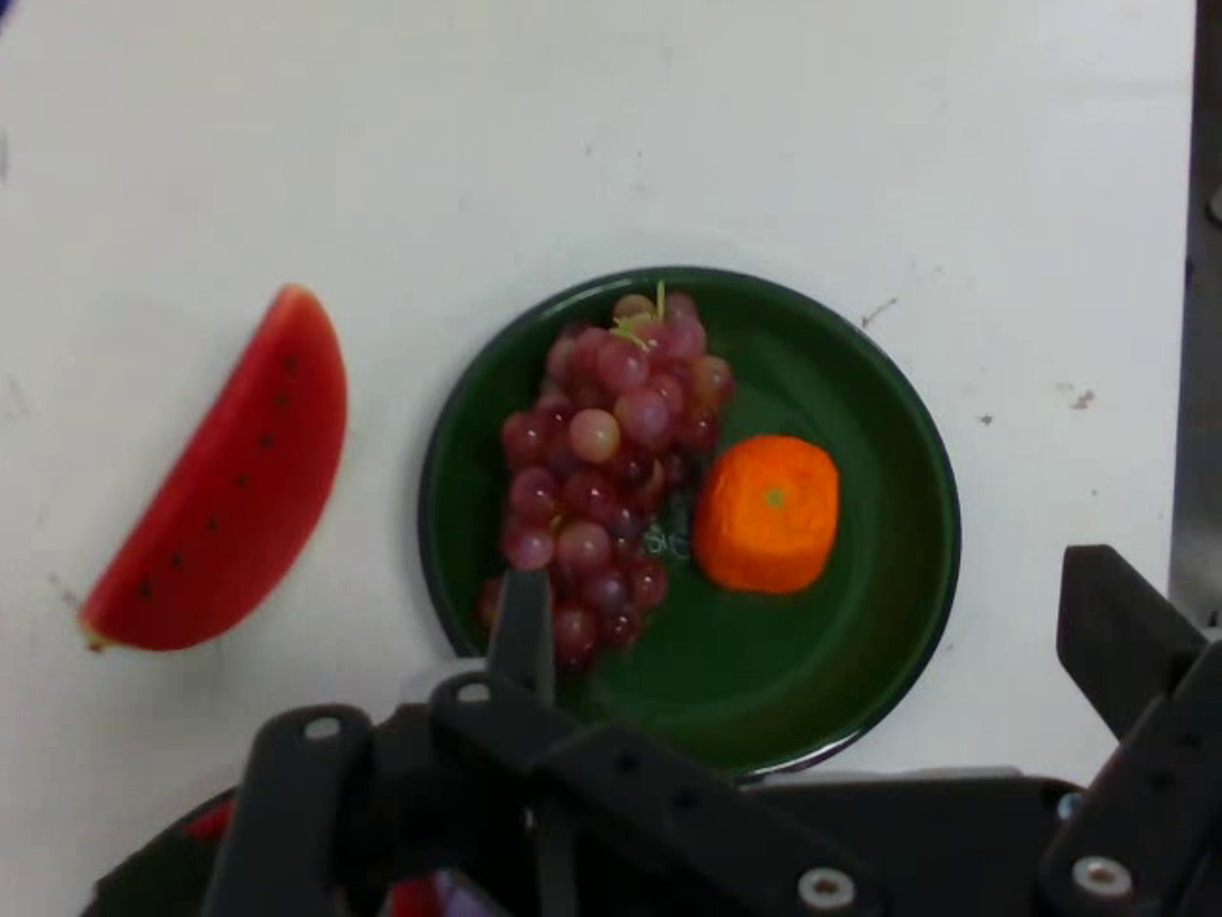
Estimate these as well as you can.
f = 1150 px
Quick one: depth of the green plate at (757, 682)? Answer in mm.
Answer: 473 mm
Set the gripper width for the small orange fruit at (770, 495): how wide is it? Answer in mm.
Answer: 56 mm
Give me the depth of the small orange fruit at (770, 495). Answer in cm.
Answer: 45.1 cm
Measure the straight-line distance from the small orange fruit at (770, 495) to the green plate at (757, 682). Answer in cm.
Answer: 8.0 cm
